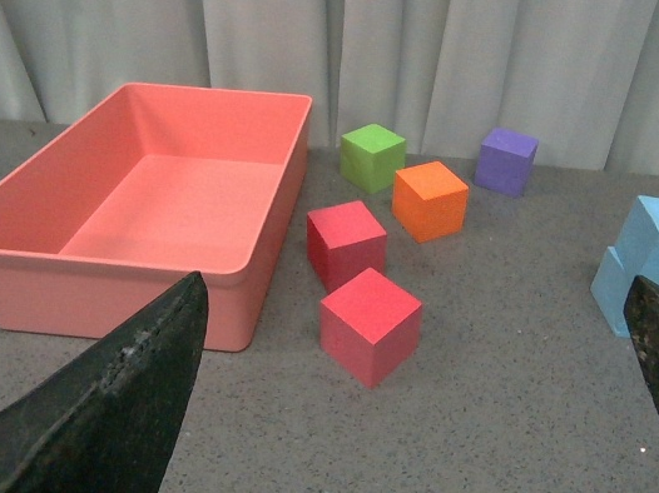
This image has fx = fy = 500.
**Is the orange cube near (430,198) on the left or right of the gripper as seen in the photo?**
right

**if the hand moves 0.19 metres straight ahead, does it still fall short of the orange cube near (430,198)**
Yes.

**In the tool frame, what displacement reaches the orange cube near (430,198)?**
Right 0.057 metres, down 0.195 metres and forward 0.377 metres.

